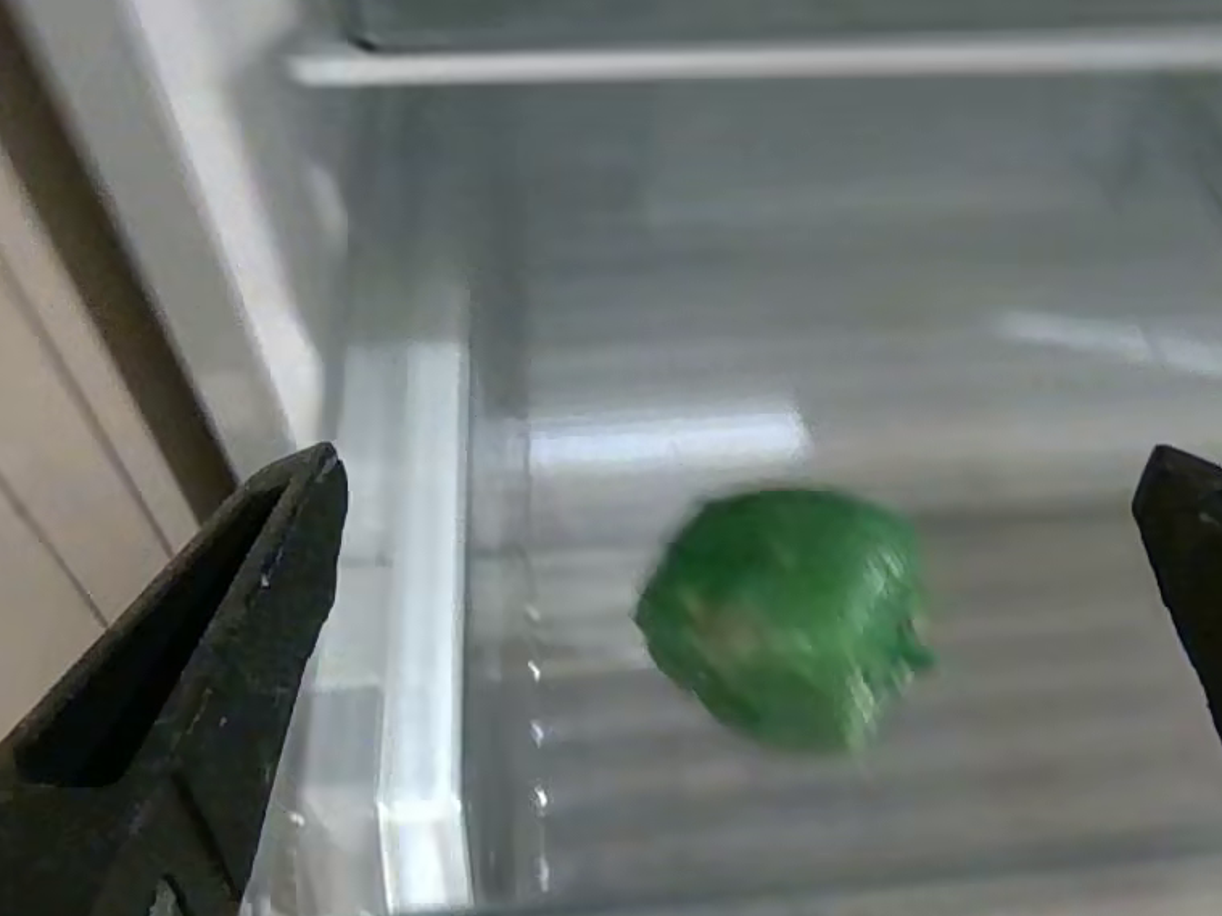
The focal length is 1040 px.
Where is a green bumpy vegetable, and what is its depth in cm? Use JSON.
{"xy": [781, 594], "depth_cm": 27.2}
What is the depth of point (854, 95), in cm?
43.8
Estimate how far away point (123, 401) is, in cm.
36.4
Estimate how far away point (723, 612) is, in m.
0.277
